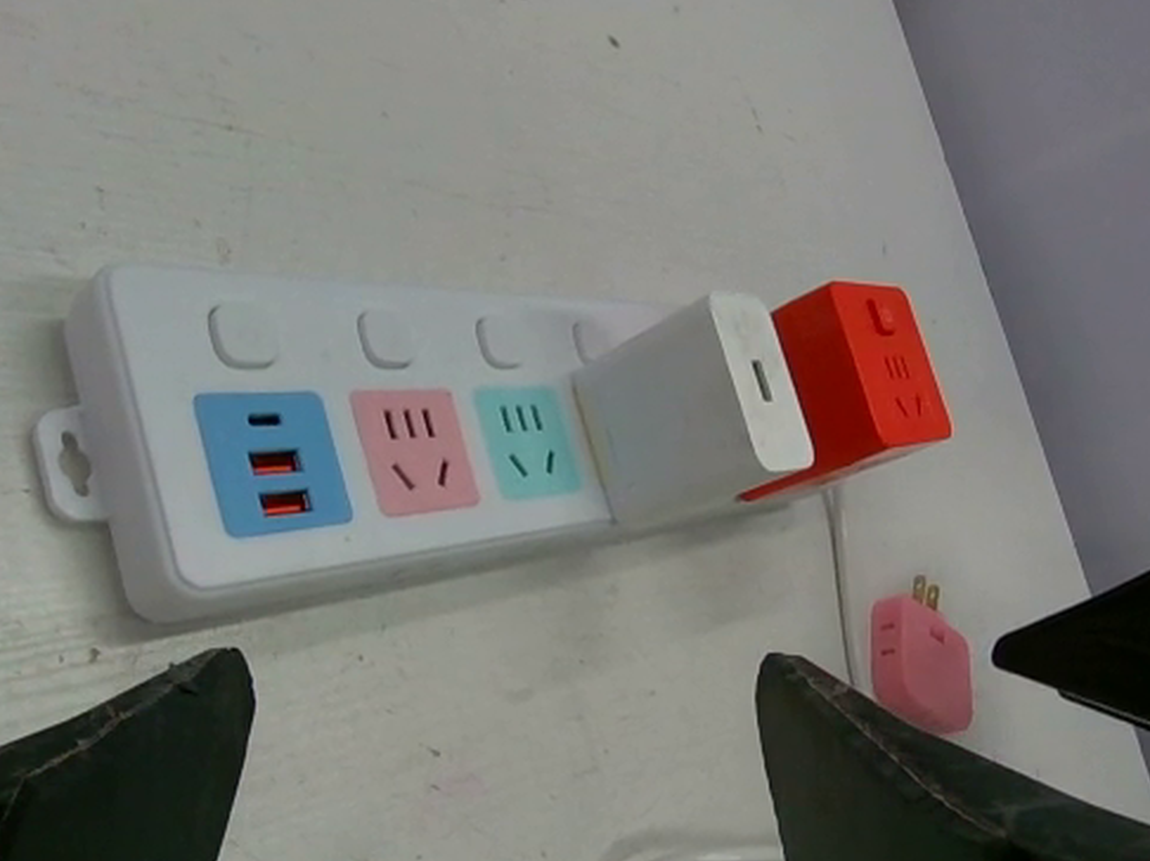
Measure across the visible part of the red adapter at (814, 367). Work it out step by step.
Actual span ≈ 6.0 cm
Endpoints: (792, 303), (850, 471)
Apparent span = √((850 − 792)² + (471 − 303)²) = 178 px
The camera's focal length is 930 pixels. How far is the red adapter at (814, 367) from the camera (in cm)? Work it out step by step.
Distance = focal length × actual span / apparent span = 930 × 6.0 / 178 = 31.3 cm
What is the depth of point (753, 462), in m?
0.253
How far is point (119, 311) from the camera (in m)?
0.201
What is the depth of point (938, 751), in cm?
9.9
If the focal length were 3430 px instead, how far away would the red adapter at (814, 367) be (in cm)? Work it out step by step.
Distance = focal length × actual span / apparent span = 3430 × 6.0 / 178 = 115.6 cm
